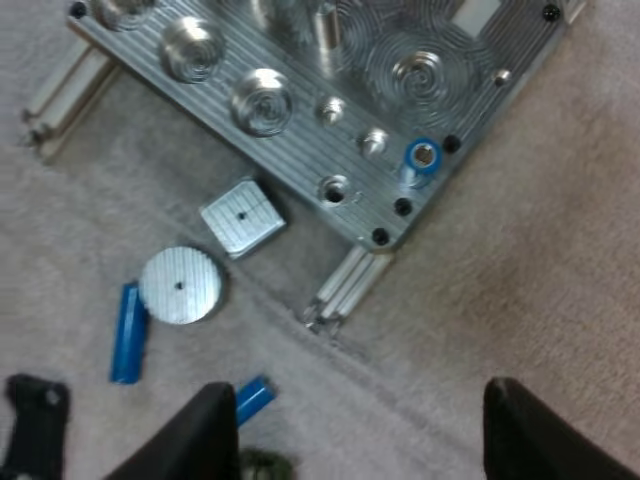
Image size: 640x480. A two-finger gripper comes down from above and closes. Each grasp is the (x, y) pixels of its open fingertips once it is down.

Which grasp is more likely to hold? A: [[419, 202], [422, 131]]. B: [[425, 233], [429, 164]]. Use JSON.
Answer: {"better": "A", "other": "finger_hits_object"}

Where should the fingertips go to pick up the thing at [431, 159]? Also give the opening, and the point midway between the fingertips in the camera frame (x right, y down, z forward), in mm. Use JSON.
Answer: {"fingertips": [[384, 150], [451, 184]], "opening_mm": 41, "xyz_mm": [49, -45, 332]}

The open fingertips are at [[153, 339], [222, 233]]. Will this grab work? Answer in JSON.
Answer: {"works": false, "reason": "blocked"}

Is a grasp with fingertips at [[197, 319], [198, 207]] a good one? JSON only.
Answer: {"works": false, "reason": "blocked"}

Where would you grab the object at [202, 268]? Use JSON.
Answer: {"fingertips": [[189, 231], [189, 337]]}

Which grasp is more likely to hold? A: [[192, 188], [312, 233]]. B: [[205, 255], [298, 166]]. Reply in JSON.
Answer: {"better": "A", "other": "blocked"}

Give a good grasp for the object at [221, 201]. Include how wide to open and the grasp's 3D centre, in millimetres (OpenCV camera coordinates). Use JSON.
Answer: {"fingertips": [[195, 217], [301, 225]], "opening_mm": 71, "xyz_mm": [-52, -19, 402]}

